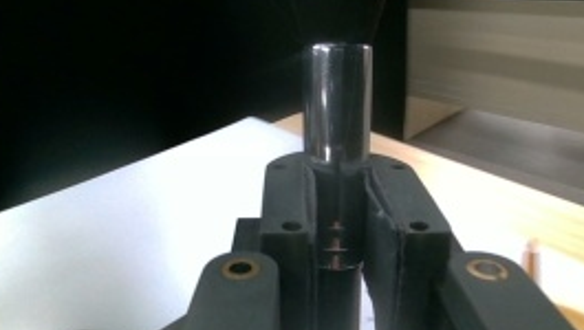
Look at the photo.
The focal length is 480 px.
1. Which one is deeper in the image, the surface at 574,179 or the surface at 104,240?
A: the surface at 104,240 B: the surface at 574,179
B
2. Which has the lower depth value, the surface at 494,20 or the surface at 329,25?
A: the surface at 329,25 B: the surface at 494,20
A
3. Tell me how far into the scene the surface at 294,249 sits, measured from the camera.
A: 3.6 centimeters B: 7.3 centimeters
B
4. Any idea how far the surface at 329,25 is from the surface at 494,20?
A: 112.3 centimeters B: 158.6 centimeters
B
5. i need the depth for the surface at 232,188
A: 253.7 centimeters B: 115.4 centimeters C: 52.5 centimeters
C
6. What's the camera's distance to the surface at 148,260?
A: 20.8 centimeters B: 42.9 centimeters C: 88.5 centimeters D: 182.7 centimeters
B
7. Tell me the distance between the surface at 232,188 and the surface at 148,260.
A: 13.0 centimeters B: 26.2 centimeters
A
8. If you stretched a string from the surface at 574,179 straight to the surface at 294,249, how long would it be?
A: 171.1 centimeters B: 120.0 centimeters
A
